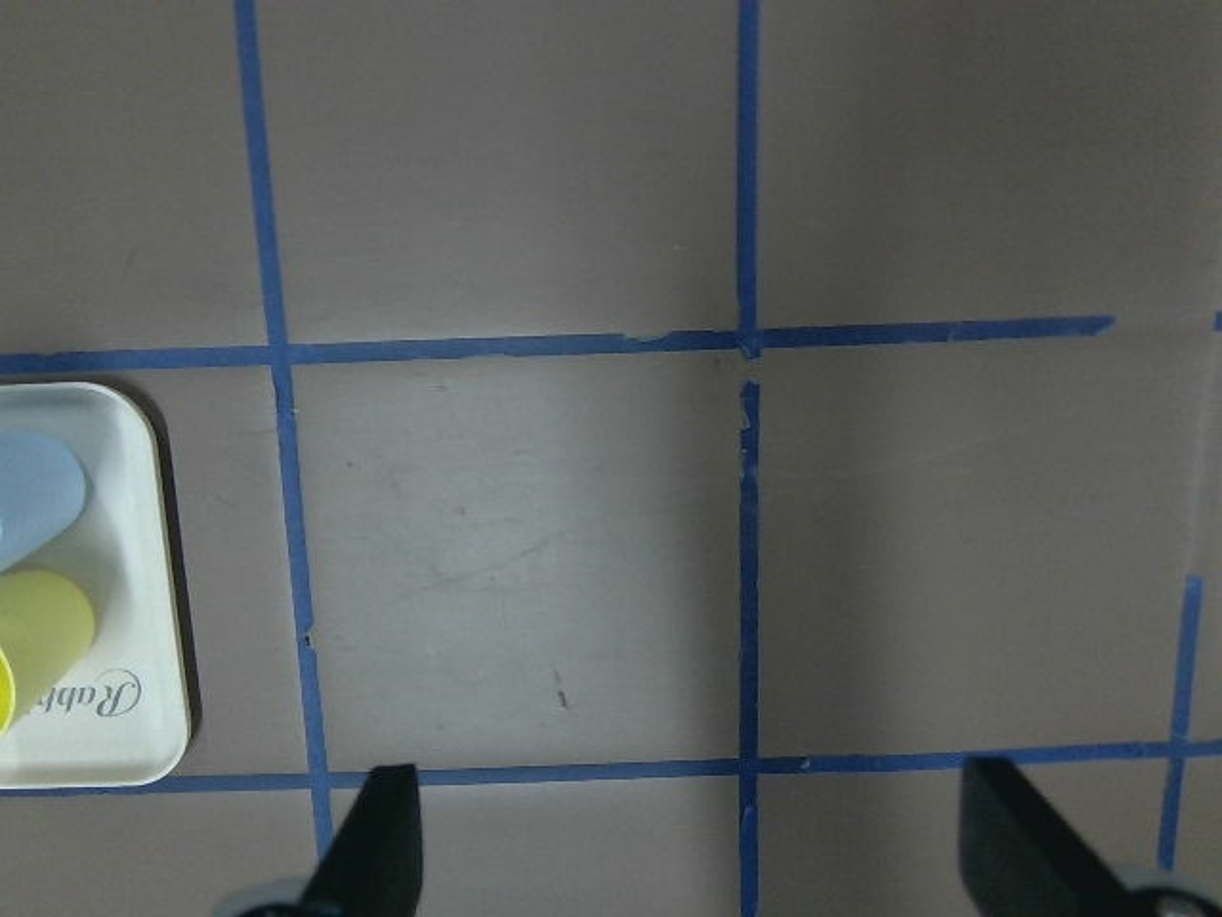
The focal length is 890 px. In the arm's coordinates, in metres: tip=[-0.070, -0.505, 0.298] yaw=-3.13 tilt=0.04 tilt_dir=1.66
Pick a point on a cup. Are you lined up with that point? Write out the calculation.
Cup: at (48, 625)
Where the gripper would land: (642, 480)
Error right in the picture ≈ -0.302 m
Error up in the picture ≈ -0.062 m
Picture right, in the arm's axes = (cos(yaw), sin(yaw)) = (cos(-3.13), sin(-3.13)) = (-1.000, -0.012)
Picture up, in the arm's axes = (-sin(yaw), cos(yaw)) = (0.012, -1.000)
Move = error right * picture right + error up * picture up = -0.302 * (-1.000, -0.012) + (-0.062) * (0.012, -1.000) = (0.301, 0.066) m
New position = tip + move = (-0.070, -0.505) + (0.301, 0.066) = (0.231, -0.439) m
Length of the move = sqrt(0.301^2 + 0.066^2) = 0.308 m
Lined up (within 0.02 m)? 0.308 >= 0.02, so no
